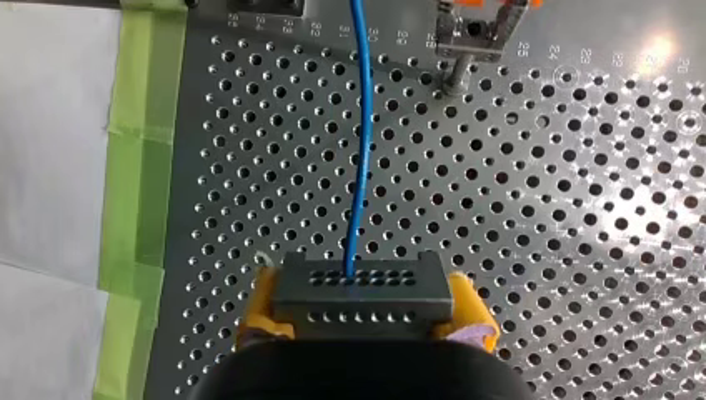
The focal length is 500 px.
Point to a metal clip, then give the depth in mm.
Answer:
(477, 29), 218 mm

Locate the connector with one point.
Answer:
[362, 284]

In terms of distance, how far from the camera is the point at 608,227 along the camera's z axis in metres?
0.334

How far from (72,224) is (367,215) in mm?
225

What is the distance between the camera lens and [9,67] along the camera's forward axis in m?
0.380

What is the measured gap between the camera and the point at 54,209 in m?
0.384

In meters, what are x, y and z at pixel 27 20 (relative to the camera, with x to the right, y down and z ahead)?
(-0.246, -0.145, 0.375)

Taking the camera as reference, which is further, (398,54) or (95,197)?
(95,197)

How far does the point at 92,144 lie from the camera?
0.376 meters

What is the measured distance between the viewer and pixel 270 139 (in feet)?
1.174

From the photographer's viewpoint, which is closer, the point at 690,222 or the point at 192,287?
the point at 690,222

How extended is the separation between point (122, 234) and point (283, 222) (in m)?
0.125

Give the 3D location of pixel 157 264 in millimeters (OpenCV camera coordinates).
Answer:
(-148, 37, 376)

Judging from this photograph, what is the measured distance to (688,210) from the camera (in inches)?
12.86

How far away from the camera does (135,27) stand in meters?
0.364

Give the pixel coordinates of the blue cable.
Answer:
(363, 142)

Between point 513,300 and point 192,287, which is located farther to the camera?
point 192,287

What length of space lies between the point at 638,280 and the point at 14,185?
459 mm

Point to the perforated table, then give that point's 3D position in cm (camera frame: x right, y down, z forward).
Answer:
[583, 207], at (15.2, -0.4, 33.5)

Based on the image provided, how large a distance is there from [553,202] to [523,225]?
0.081 ft

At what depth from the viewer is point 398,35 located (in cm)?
34.1
